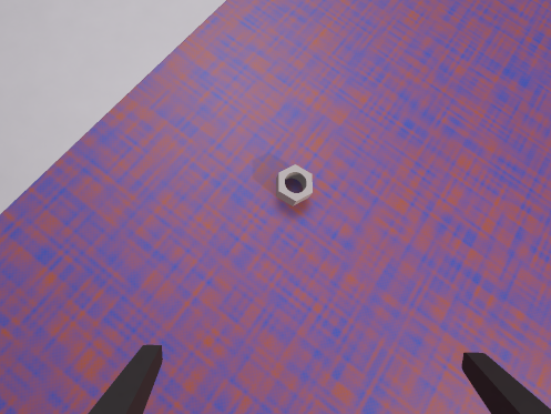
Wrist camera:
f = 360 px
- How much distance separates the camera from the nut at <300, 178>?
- About 28.1 cm from the camera.
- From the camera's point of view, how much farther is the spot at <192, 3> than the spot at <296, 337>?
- 117.4 cm behind.
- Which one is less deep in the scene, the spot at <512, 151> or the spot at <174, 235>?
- It looks like the spot at <174, 235> is nearer.
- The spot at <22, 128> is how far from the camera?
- Approximately 117.7 cm.
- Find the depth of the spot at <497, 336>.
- Depth: 28.0 cm.
